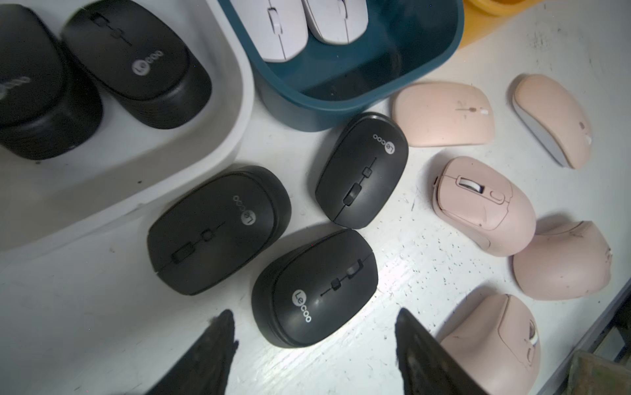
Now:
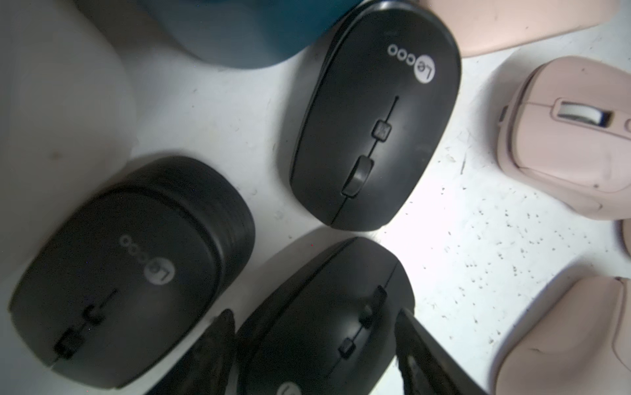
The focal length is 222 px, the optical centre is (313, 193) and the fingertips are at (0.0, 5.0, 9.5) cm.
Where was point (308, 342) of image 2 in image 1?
[317, 271]
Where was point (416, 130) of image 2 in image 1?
[384, 176]
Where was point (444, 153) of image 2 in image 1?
[402, 196]
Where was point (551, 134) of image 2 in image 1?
[456, 193]
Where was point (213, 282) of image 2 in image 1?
[269, 235]
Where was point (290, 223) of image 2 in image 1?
[308, 219]
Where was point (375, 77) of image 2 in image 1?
[365, 147]
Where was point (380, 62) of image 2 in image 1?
[368, 140]
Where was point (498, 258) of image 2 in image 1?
[434, 270]
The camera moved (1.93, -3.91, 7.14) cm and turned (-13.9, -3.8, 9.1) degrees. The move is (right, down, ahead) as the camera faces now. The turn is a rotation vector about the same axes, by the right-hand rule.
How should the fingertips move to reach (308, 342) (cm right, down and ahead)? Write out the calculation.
Same point in image 1: (317, 271)
Lens distortion: small
With the camera's turn undone = (317, 271) rotated by (13.9, 3.8, -9.1) degrees = (339, 212)
Shift in y = 212 - 342 = -130 px
Pixels from centre = 212 - 193 = 19 px
Depth = (focal length × move down - pixels from centre × move ahead) / shift = (222 × (-3.91) - 19 × 7.14) / (-130) = (-868.02 - 135.66) / (-130) = -1003.68 / (-130) = 7.7 cm
Right of the camera ≈ -0.2 cm
Down from the camera ≈ 4.9 cm
From the fingertips = (right, down, depth) - fingertips = (-0.2, 4.9, 7.7) - (0.0, 5.0, 9.5) = (-0.2, -0.1, -1.8) cm
Would the fingertips close on that exact spot? yes
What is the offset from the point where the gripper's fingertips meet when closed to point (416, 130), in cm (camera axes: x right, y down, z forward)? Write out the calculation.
Same point in image 1: (384, 176)
Lens distortion: small
With the camera's turn undone = (384, 176) rotated by (13.9, 3.8, -9.1) degrees = (397, 105)
Shift in y = 105 - 130 = -25 px
Pixels from centre = 105 - 193 = -88 px
Depth = (focal length × move down - pixels from centre × move ahead) / shift = (222 × (-3.91) - (-88) × 7.14) / (-25) = (-868.02 - (-628.32)) / (-25) = -239.7 / (-25) = 9.6 cm
Right of the camera ≈ 4.5 cm
Down from the camera ≈ -2.5 cm
From the fingertips = (right, down, depth) - fingertips = (4.5, -2.5, 9.6) - (0.0, 5.0, 9.5) = (4.5, -7.5, 0.1) cm
Would the fingertips close on that exact spot? no
